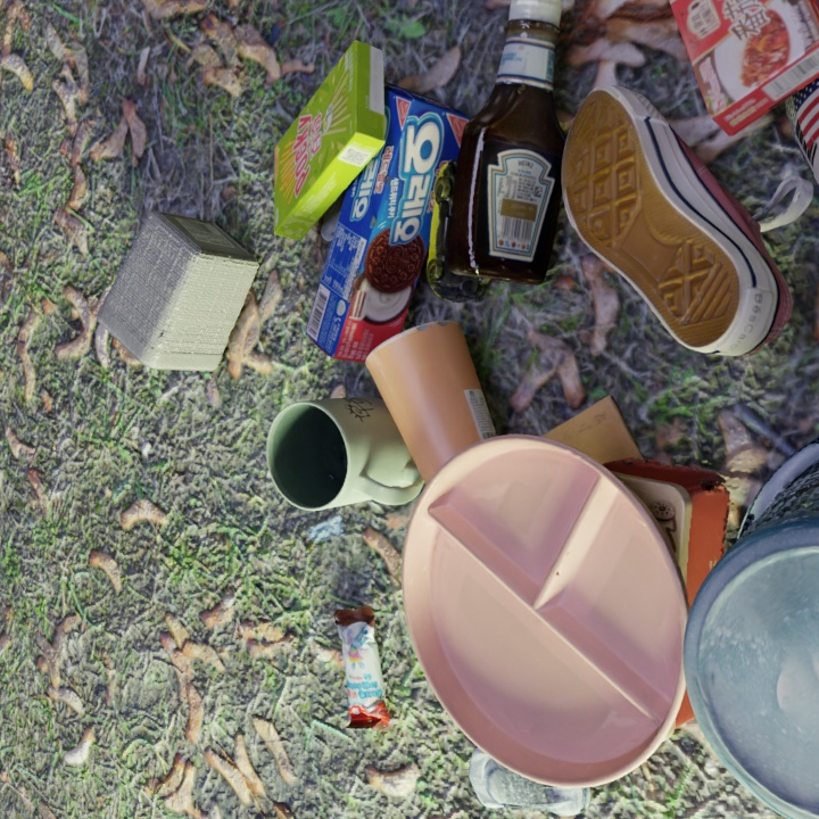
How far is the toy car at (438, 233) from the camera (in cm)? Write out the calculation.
Edges: (441, 165), (478, 301)
Physical size ≈ 10.6 cm
Size in the image = √((478 - 441)² + (301 - 165)²) = 141 px
Focal length ≈ 1040 px
Depth = focal length × physical size / size in the image = 1040 × 10.6 / 141 = 78.2 cm
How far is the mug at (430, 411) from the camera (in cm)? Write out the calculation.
Edges: (405, 330), (465, 450)
Physical size ≈ 9.9 cm
Size in the image = √((465 - 405)² + (450 - 330)²) = 134 px
Depth = focal length × physical size / size in the image = 1040 × 9.9 / 134 = 76.8 cm
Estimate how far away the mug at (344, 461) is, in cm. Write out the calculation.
Edges: (267, 463), (415, 463)
Physical size ≈ 11.4 cm
Size in the image = 415 - 267 = 148 px
Depth = focal length × physical size / size in the image = 1040 × 11.4 / 148 = 80.1 cm
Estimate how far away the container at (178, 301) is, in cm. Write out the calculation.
Edges: (214, 224), (145, 365)
Physical size ≈ 14.0 cm
Size in the image = √((214 - 145)² + (365 - 224)²) = 157 px
Depth = focal length × physical size / size in the image = 1040 × 14.0 / 157 = 92.7 cm
